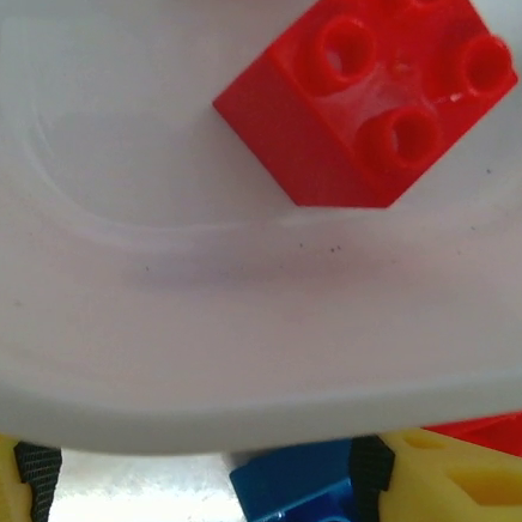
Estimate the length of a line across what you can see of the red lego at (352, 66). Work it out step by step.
Actual size ≈ 3.1 cm
Endpoints: (304, 14), (437, 158)
Size in the image = sqrt((437 - 304)^2 + (158 - 14)^2) = 196 px
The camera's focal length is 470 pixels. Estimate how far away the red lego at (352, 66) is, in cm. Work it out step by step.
Distance = focal length * actual size / size in the image = 470 * 3.1 / 196 = 7.4 cm
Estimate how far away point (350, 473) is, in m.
0.10
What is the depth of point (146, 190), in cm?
10.8
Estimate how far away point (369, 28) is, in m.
0.07
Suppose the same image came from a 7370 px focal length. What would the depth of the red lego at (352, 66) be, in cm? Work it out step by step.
Distance = focal length * actual size / size in the image = 7370 * 3.1 / 196 = 116.6 cm
